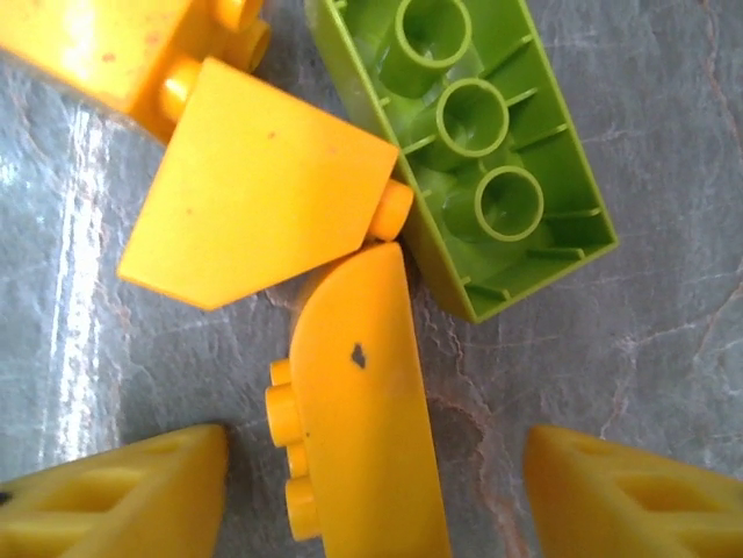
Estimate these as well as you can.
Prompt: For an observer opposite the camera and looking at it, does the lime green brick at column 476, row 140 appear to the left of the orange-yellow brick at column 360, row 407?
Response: Yes.

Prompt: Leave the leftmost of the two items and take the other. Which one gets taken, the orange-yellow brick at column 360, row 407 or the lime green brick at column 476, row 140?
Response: The lime green brick.

